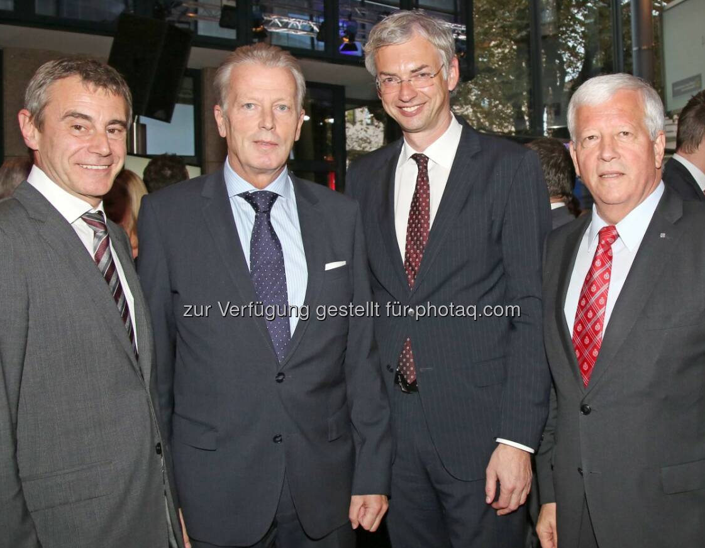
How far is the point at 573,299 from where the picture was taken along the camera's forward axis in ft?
5.82

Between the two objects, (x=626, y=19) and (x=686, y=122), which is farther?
(x=626, y=19)

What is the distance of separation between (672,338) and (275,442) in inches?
38.9

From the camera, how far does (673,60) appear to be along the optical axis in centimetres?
660

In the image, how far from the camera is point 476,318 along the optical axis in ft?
6.33

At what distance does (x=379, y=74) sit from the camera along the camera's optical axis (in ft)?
6.80

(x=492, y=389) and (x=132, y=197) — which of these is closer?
(x=492, y=389)

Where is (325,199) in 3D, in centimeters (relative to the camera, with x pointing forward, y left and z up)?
(197, 8, 22)

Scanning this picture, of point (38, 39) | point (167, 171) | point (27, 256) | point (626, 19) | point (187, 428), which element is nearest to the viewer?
point (27, 256)

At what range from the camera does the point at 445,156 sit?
2.05m

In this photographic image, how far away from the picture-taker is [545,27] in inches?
393

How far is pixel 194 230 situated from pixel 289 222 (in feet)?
0.88

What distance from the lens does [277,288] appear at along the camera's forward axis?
180 centimetres

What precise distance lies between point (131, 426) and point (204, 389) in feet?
0.80

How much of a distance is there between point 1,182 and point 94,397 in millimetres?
2261

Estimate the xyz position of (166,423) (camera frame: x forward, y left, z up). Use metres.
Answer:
(1.80, 0.49, -0.39)

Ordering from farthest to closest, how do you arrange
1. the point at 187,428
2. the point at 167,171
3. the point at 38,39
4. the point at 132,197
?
the point at 38,39 → the point at 167,171 → the point at 132,197 → the point at 187,428

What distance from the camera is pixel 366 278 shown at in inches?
77.6

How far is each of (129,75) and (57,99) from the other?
3.26m

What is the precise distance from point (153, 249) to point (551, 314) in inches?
42.4

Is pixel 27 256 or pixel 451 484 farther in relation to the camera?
pixel 451 484

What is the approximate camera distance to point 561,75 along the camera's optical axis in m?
10.0

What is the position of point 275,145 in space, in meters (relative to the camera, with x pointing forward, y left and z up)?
(1.85, 0.21, 0.35)
